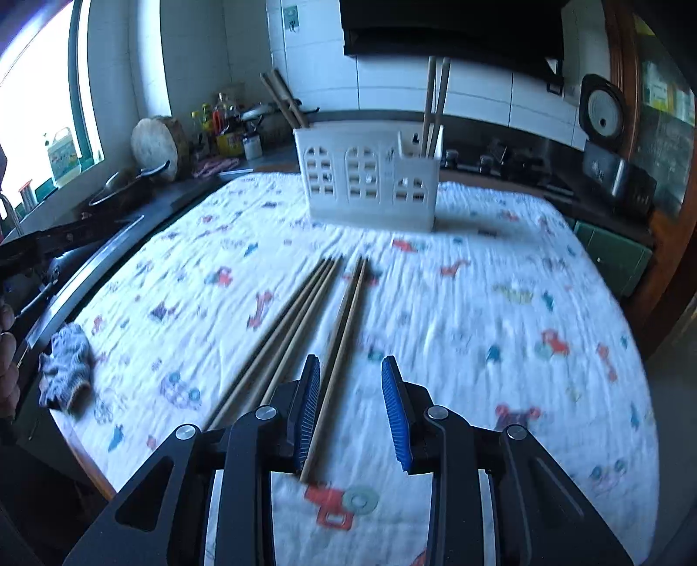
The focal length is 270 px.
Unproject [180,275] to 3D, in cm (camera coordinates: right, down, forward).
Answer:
(-23.2, -3.0, 32.2)

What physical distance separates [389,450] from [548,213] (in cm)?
52.0

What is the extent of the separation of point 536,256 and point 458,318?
0.191m

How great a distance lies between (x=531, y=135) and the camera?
30.58 inches

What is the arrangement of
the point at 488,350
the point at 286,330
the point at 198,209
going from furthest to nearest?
the point at 198,209 → the point at 286,330 → the point at 488,350

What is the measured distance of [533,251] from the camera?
315 millimetres

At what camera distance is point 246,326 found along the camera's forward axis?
24.8 centimetres

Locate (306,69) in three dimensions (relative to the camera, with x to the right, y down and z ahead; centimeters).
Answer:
(-18.2, -101.5, 87.1)

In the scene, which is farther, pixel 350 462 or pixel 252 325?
pixel 252 325

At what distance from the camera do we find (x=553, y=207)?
0.431m

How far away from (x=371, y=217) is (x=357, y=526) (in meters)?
0.346

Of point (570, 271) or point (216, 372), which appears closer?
point (216, 372)

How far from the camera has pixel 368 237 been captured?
0.351 m

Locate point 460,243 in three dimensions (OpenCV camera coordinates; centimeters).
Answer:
(15.1, -7.1, 33.0)

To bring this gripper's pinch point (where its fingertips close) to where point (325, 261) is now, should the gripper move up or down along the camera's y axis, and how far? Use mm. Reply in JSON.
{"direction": "up", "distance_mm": 77}

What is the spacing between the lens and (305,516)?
0.125m

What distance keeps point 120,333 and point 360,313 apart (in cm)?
30.0

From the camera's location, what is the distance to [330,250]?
0.328 meters

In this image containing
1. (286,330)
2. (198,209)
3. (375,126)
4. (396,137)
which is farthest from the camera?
(198,209)

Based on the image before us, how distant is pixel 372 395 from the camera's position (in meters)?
0.189

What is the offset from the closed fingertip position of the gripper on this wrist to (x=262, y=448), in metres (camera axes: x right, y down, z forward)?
(-0.025, 0.005, -0.066)

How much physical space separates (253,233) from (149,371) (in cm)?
25.7

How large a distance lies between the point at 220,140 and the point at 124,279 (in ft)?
2.532

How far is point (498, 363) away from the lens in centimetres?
19.6

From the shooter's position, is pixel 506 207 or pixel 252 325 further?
pixel 506 207

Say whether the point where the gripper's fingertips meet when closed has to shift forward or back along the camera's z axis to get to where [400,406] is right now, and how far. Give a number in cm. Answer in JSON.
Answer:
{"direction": "back", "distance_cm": 4.6}

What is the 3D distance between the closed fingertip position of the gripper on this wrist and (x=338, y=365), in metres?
0.081
